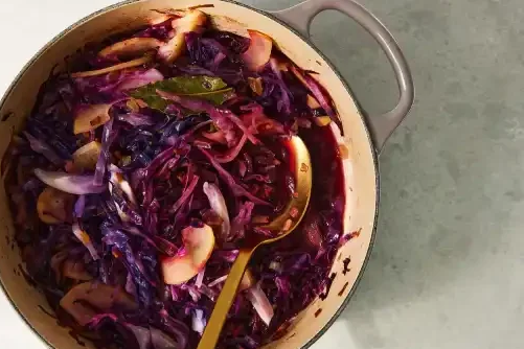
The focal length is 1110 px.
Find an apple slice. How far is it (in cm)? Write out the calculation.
Position in the image: (94, 300)
Opposite edges: (60, 304), (131, 296)
Span in the image = sqrt((131 - 60)**2 + (304 - 296)**2) = 71 px
Physical span ~ 4.4 cm
Depth = focal length * physical span / span in the image = 1110 * 4.4 / 71 = 68.8 cm
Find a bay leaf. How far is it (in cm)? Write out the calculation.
Position in the image: (185, 90)
Opposite edges: (130, 93), (233, 89)
Span in the image = sqrt((233 - 130)**2 + (93 - 89)**2) = 103 px
Physical span ~ 6.4 cm
Depth = focal length * physical span / span in the image = 1110 * 6.4 / 103 = 69.0 cm
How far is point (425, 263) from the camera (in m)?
0.711
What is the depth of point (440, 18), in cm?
71.9
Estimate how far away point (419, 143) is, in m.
0.713
